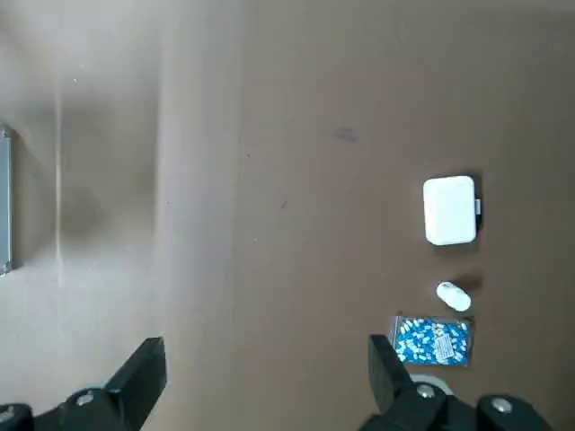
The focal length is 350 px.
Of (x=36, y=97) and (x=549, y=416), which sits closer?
(x=36, y=97)

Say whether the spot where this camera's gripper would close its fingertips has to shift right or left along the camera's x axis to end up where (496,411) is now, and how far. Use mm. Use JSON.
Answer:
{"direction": "right", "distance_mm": 61}

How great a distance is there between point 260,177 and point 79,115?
0.308 metres

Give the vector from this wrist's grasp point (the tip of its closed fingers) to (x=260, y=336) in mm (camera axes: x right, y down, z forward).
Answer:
(-41, 153, 450)

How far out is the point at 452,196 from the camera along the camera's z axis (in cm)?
54.5

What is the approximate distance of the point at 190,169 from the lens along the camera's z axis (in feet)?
1.865

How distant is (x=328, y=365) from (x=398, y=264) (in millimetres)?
218

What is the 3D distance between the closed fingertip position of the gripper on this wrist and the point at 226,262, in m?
0.444

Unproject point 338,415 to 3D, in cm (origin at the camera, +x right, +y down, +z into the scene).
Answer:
(9.0, 35.9, 62.5)

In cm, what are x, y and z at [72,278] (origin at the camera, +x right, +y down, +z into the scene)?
(-36.9, 10.5, 58.8)

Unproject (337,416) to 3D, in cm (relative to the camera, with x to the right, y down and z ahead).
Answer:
(8.8, 36.1, 62.5)

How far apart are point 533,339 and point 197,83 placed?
2.389ft

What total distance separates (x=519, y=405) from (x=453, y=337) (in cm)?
58.8

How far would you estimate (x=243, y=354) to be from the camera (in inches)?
23.94

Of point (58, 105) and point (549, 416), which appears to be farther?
point (549, 416)

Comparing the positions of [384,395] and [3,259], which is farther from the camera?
[3,259]

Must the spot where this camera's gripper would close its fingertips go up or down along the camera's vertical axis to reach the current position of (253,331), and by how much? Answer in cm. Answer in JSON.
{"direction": "down", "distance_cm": 14.5}

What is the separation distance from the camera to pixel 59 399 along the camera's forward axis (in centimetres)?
61.3

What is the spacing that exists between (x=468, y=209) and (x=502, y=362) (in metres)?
0.299

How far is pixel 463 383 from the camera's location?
0.622m

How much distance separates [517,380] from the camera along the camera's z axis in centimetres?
62.3

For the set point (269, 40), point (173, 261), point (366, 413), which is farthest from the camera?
point (366, 413)

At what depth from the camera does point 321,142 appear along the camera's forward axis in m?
0.567

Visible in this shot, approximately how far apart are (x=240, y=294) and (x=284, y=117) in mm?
306

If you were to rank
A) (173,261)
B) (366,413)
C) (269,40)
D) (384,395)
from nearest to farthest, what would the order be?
1. (384,395)
2. (269,40)
3. (173,261)
4. (366,413)

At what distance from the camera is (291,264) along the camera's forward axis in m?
0.591

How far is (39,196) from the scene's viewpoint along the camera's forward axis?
1.871ft
